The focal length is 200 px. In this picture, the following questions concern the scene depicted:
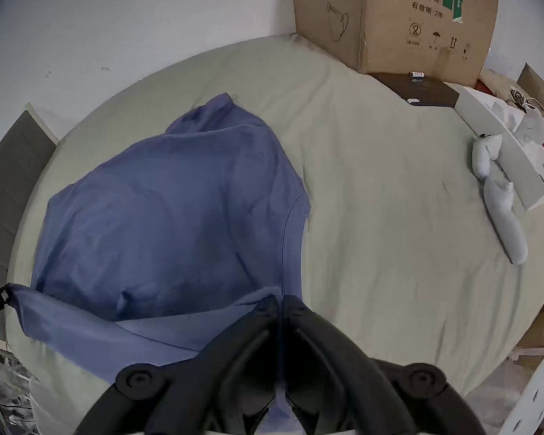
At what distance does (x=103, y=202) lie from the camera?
23.9 cm

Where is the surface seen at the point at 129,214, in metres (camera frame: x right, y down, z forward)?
(-0.192, -0.004, 0.228)

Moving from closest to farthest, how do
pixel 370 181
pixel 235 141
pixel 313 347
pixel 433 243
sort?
pixel 313 347
pixel 433 243
pixel 370 181
pixel 235 141

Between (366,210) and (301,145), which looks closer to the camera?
(366,210)

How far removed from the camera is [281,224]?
0.657 feet

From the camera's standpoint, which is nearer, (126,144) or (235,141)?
(235,141)

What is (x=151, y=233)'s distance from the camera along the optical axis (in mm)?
217

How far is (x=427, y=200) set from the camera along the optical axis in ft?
0.638

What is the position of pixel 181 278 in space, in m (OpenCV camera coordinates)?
(-0.095, 0.064, 0.190)

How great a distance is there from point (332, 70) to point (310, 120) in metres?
0.235

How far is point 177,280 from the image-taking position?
0.621 ft

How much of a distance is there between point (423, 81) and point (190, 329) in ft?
2.246

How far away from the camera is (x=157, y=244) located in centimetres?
21.0

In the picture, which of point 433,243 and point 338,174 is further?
point 338,174

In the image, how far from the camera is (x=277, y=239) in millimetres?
195

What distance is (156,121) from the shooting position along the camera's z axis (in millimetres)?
372

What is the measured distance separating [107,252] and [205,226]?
0.154 m

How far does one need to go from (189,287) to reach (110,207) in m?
0.184

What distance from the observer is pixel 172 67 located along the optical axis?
0.627 meters

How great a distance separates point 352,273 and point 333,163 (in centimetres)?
13.7

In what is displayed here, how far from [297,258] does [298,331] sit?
11.4 centimetres

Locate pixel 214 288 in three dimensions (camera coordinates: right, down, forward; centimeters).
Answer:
(-5.6, 6.8, 18.1)

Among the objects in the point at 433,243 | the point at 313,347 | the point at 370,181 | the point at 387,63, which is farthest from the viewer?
the point at 387,63
